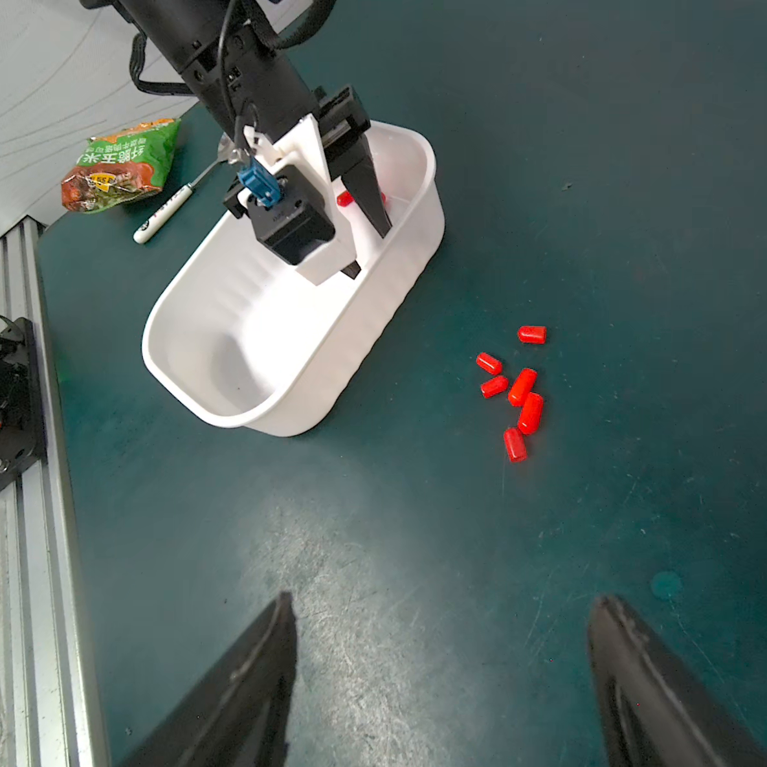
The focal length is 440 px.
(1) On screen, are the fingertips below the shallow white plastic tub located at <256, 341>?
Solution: yes
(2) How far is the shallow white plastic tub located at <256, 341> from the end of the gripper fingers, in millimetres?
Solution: approx 352 mm
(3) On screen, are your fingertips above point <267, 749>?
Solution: yes
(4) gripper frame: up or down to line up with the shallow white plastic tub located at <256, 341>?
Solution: down
